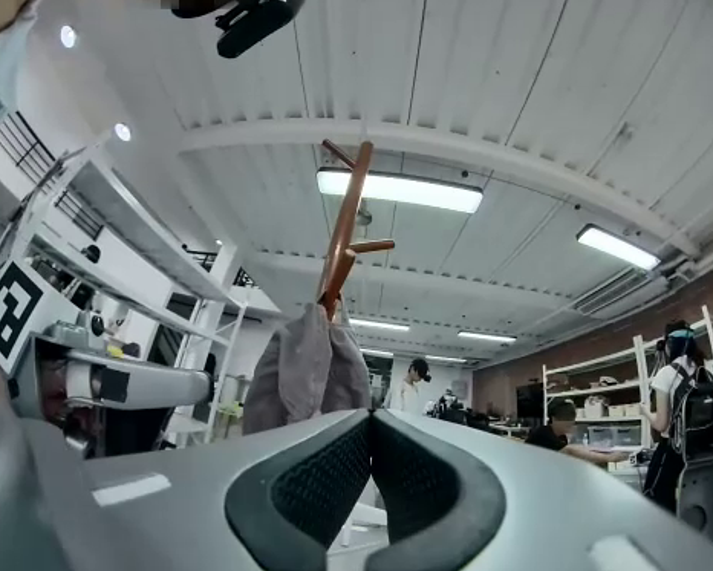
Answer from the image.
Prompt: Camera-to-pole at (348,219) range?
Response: ~0.40 meters

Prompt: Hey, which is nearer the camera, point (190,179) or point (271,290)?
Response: point (190,179)

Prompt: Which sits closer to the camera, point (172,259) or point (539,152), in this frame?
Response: point (539,152)

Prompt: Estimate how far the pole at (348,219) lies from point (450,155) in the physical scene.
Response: ~1.47 meters

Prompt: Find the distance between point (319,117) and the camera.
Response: ~1.55 meters

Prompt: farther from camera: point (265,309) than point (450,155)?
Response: yes

